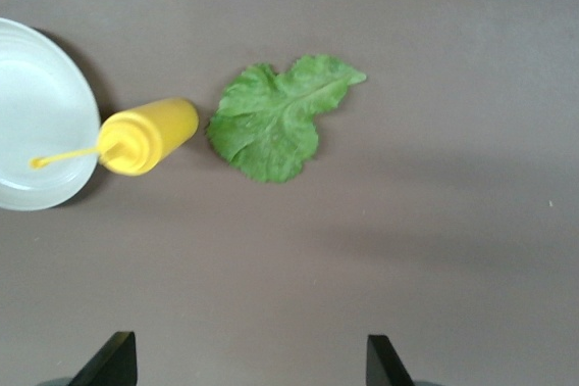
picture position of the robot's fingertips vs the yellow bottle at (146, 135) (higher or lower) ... lower
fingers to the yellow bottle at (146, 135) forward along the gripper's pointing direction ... 5.4 inches
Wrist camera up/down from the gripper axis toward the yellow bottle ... up
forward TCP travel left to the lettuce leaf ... 10.2 inches
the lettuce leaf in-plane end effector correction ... 0.4 inches right and 4.6 inches up
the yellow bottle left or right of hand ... left
